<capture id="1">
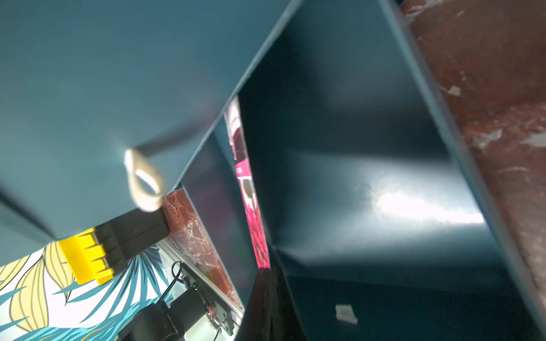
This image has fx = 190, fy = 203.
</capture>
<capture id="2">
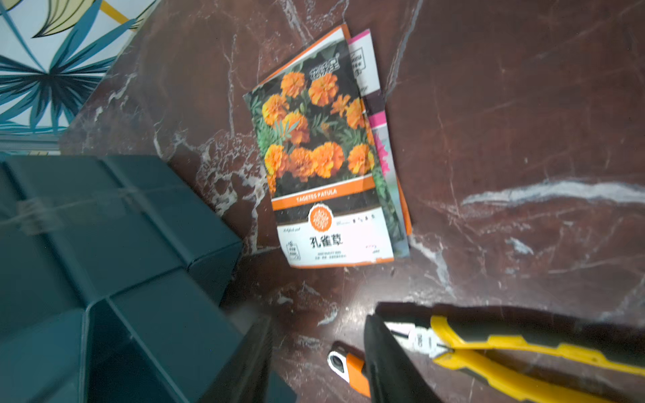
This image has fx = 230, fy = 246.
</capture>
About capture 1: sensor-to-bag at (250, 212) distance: 14.2 centimeters
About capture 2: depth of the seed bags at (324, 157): 20.3 centimeters
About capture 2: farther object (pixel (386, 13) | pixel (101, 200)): pixel (101, 200)
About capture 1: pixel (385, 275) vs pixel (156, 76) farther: pixel (385, 275)
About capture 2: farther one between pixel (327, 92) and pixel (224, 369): pixel (327, 92)
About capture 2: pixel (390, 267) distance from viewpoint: 20.8 centimeters
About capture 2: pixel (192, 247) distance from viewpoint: 24.1 centimeters
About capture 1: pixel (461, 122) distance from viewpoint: 9.5 centimeters
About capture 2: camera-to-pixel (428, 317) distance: 19.5 centimeters
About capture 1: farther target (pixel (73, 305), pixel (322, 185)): pixel (73, 305)
